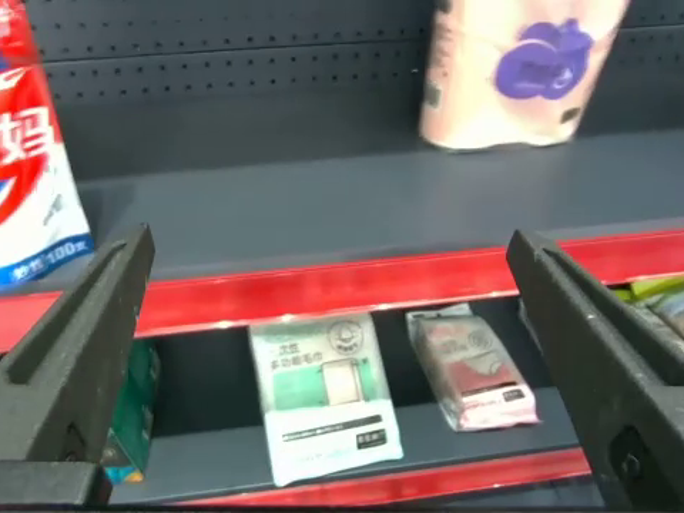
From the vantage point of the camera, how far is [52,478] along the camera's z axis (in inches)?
2.29

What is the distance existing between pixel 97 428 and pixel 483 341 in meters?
0.74

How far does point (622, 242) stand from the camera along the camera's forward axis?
36.3cm

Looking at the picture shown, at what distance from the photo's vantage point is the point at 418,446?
67.3cm

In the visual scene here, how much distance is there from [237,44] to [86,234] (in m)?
0.30

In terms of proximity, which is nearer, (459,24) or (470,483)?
(459,24)

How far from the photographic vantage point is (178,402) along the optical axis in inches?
27.82

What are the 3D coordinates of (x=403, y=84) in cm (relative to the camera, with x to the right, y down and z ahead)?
(7.4, -21.0, 58.4)

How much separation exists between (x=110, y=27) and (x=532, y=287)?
1.768 ft

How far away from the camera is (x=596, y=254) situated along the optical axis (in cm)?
36.2

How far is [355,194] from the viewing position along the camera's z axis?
400 millimetres

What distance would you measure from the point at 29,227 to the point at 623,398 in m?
0.35

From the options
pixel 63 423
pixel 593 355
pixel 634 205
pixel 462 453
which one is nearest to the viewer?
pixel 63 423

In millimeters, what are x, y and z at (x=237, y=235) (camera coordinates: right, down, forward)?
(-81, -16, 355)

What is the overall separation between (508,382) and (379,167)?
1.433 feet

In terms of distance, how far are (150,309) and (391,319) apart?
0.56m

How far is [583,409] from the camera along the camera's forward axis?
0.10m

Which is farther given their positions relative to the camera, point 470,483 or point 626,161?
point 470,483

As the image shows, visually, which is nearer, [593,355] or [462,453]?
[593,355]

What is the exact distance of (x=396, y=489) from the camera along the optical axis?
2.146ft

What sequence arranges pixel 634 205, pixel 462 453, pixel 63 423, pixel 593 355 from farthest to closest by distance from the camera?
pixel 462 453 → pixel 634 205 → pixel 593 355 → pixel 63 423

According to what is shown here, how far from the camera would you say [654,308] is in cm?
85.6

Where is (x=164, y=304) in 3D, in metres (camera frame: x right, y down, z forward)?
(-0.127, 0.034, 0.325)
